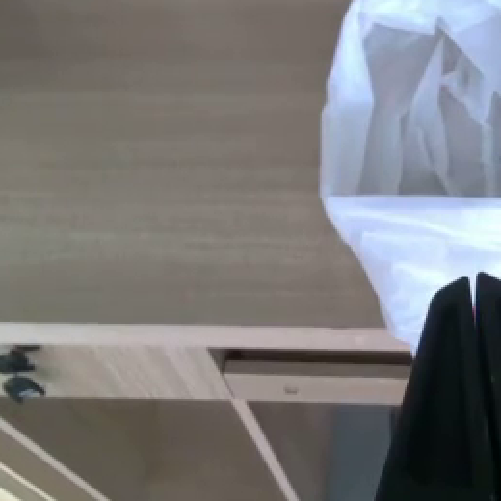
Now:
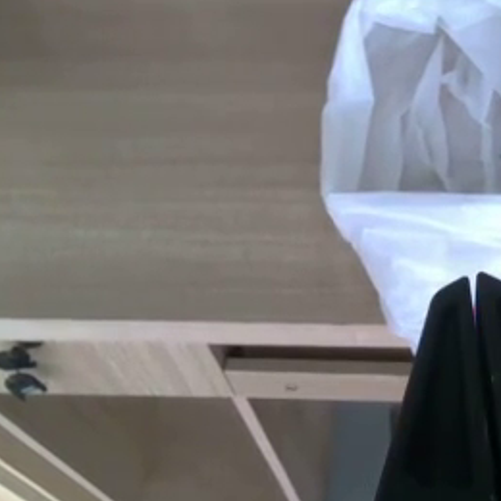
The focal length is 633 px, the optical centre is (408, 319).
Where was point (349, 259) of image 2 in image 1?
[349, 262]
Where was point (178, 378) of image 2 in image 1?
[177, 381]
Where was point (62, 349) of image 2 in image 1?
[60, 353]
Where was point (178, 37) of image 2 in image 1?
[177, 38]
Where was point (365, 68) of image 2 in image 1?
[364, 69]
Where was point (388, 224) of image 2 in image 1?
[388, 228]
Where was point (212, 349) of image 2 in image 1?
[212, 353]
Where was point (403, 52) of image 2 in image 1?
[403, 54]
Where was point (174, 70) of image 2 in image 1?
[173, 71]
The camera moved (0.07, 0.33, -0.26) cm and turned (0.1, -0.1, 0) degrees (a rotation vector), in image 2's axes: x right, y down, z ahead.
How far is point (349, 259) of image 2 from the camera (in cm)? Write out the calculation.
In image 1: (349, 262)
Lens distortion: small
Without the rotation = (349, 262) rotated by (-0.1, 0.1, 0) degrees = (350, 263)
Parallax in y = 263 - 259 = 4 px, too small to triangulate
Depth ≈ 48.8 cm
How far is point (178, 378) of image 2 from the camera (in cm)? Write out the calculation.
In image 1: (177, 381)
Lens distortion: small
Without the rotation = (177, 381) rotated by (-0.1, 0.1, 0) degrees = (178, 382)
Parallax in y = 382 - 378 = 4 px, too small to triangulate
Depth ≈ 55.6 cm
